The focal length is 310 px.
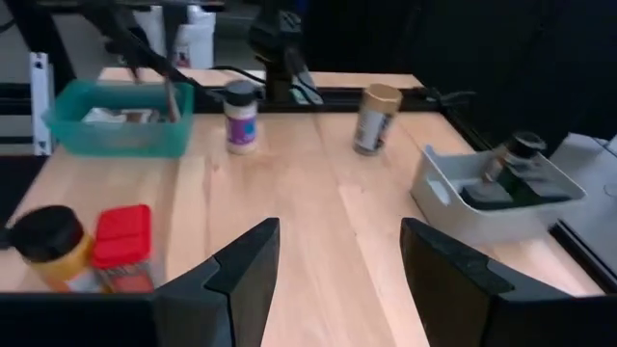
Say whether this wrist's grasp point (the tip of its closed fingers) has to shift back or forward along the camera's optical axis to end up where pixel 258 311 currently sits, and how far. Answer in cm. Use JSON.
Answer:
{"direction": "back", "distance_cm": 3.1}

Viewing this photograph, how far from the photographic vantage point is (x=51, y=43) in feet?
1.520

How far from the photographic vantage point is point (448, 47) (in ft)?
4.253

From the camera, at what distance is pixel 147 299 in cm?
3.4

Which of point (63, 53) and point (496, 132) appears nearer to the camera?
point (63, 53)

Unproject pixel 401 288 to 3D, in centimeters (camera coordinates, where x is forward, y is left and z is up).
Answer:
(36.9, -10.8, -13.5)

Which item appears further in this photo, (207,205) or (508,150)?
(508,150)

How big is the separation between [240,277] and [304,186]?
1.357 feet

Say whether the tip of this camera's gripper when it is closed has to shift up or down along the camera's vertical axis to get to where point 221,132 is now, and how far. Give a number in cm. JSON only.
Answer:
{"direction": "up", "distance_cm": 9.4}

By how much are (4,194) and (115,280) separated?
256 millimetres

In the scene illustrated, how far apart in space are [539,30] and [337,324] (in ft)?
5.071

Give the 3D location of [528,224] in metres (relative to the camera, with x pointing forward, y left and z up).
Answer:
(0.415, -0.292, -0.066)

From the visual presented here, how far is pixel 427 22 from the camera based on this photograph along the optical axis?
4.005 ft

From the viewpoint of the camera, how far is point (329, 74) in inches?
30.80

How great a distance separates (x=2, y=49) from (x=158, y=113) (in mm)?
2509

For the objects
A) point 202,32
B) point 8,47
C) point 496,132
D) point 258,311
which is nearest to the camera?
point 258,311

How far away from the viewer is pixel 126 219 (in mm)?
297

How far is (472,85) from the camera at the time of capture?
1.423 m

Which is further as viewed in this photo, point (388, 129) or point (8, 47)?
point (8, 47)

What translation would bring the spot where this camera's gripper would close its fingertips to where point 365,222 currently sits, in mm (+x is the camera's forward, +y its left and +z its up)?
(330, -67, -48)

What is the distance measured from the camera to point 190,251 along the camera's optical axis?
0.372 meters

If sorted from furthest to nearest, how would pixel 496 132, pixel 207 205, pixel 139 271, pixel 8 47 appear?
pixel 8 47
pixel 496 132
pixel 207 205
pixel 139 271

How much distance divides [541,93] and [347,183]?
152.9cm

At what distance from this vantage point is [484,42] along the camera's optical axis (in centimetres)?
130.1

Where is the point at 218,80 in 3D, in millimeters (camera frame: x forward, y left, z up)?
(690, 205, 209)

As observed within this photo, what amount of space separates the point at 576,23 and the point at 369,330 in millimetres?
1636

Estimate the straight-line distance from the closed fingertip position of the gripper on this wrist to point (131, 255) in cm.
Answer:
24.0
